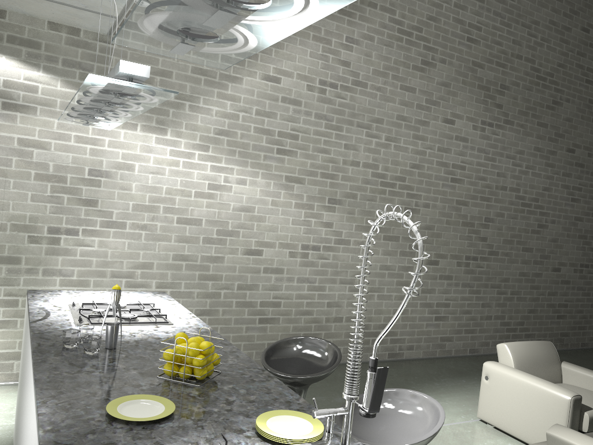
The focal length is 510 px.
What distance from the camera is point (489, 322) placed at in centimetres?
692

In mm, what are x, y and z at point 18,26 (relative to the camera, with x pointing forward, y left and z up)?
(4071, 2206, 1549)

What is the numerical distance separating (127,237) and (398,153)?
3.18 meters

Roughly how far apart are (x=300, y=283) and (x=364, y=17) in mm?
2981

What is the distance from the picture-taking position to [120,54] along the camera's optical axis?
4.45 meters

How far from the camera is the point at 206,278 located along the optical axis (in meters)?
4.97

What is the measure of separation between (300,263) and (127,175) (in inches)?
77.8

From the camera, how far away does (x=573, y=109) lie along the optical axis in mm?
7438

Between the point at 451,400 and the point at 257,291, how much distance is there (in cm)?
217

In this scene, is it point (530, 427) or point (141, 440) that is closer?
point (141, 440)

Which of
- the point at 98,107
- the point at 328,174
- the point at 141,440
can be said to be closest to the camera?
the point at 141,440

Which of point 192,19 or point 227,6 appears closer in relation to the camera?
point 227,6

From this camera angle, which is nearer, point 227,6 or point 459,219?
point 227,6

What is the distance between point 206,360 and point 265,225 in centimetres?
328

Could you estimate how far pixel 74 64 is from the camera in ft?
14.1

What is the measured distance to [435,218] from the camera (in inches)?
249

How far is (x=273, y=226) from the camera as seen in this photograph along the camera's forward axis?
527cm

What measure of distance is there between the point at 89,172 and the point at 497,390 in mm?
3937

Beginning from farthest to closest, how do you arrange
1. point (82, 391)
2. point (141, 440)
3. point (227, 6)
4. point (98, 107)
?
point (98, 107), point (82, 391), point (141, 440), point (227, 6)

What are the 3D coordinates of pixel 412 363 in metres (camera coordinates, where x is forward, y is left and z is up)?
(6.14, -1.39, -1.68)

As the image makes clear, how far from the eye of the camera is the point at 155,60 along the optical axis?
15.1 ft

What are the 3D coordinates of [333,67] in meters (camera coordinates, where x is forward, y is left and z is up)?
(5.48, -0.40, 1.65)

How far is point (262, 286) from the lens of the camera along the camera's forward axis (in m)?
5.27
